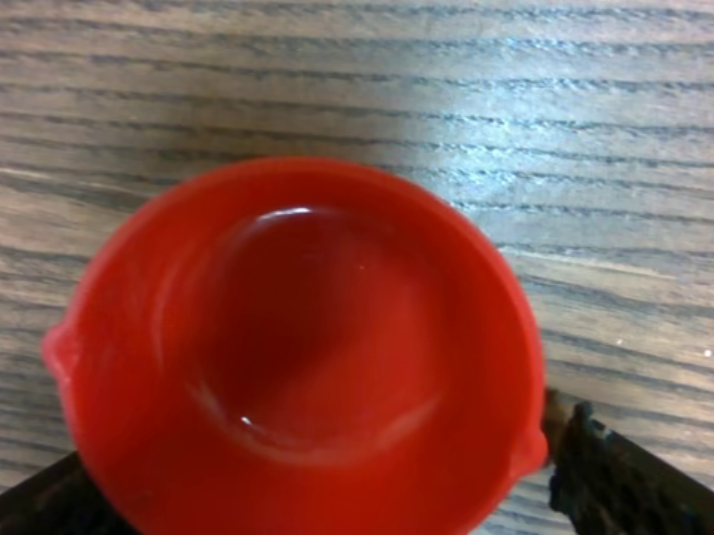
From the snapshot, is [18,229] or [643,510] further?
[18,229]

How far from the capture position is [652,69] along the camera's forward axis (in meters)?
0.087

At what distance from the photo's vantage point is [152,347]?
0.084 meters

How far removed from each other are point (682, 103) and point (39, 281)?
0.127 m

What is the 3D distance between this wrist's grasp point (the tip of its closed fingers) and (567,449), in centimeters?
4.0

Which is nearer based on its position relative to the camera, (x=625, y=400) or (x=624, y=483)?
(x=624, y=483)

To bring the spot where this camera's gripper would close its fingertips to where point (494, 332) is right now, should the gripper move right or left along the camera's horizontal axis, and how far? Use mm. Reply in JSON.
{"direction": "right", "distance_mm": 21}

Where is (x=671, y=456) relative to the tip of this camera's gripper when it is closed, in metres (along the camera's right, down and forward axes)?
(0.064, 0.006, 0.003)

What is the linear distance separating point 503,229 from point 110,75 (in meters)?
0.078

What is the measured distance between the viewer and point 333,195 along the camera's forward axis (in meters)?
0.084

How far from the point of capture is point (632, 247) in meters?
0.092

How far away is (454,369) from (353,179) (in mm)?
39

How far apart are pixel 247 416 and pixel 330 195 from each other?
0.046 metres

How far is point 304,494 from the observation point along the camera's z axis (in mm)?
85

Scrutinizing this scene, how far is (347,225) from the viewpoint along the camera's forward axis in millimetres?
88

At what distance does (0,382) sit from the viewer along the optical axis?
97mm

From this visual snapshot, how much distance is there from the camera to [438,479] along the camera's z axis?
79 mm

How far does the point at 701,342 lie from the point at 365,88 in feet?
0.275

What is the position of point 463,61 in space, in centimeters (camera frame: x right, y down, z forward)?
(1.9, -3.8, 8.7)

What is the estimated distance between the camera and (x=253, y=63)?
3.46 inches

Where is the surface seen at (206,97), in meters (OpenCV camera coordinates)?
(-0.027, -0.031, 0.089)

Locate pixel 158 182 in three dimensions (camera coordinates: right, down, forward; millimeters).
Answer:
(-37, -16, 91)

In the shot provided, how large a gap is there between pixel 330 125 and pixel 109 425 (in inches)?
2.42
